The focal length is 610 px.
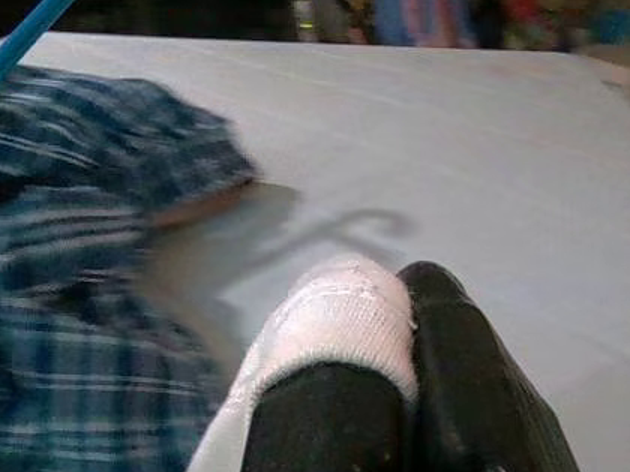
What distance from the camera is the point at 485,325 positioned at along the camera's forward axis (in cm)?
7.5

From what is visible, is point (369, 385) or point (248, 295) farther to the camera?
point (248, 295)

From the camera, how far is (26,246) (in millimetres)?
227

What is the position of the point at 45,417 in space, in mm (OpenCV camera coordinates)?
(-87, 59, 198)

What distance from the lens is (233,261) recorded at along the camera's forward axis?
314 millimetres

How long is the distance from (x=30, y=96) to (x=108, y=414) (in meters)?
0.18

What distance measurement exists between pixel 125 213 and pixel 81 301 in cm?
6.9

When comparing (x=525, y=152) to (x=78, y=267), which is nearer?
(x=78, y=267)

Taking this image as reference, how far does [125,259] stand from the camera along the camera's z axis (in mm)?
269

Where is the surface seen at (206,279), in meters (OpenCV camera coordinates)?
(-0.053, 0.021, 0.297)

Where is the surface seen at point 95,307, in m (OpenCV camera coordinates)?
(-0.082, 0.027, 0.229)

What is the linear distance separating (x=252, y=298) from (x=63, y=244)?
0.09 m

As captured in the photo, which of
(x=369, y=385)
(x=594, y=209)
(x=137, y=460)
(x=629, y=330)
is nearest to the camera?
(x=369, y=385)

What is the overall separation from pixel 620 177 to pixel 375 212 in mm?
195

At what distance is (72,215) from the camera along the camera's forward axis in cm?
25.6

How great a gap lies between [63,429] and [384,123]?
39.6 cm

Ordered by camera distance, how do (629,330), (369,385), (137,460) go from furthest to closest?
(629,330) > (137,460) > (369,385)

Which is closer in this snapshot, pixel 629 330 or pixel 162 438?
pixel 162 438

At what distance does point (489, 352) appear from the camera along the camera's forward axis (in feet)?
0.22

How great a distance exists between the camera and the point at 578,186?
41.9cm

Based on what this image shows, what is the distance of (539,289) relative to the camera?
0.980 feet

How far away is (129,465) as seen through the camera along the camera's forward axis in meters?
0.20
